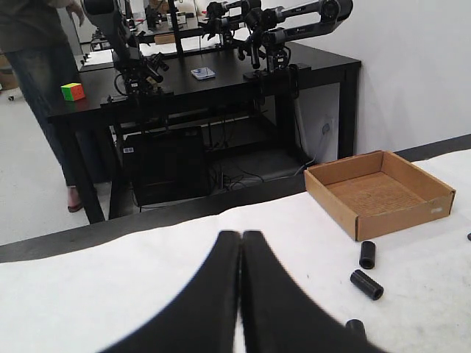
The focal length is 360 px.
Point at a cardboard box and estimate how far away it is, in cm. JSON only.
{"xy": [375, 194], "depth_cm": 57.8}
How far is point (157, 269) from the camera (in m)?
0.481
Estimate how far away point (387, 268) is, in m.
0.439
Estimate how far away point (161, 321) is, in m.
0.067
